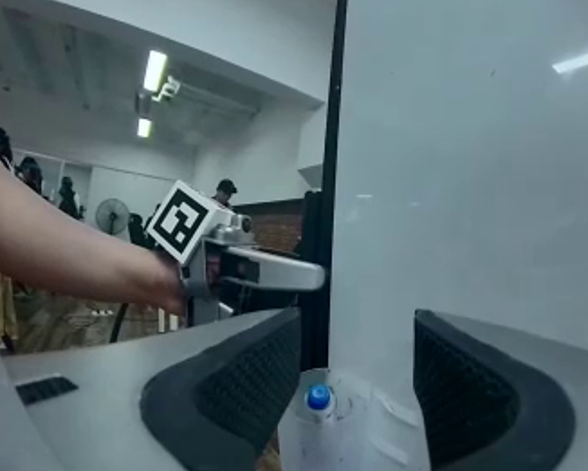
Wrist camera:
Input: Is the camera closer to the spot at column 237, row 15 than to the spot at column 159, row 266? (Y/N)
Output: N
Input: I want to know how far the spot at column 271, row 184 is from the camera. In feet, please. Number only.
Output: 10.3
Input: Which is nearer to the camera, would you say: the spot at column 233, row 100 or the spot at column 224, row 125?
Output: spot at column 233, row 100
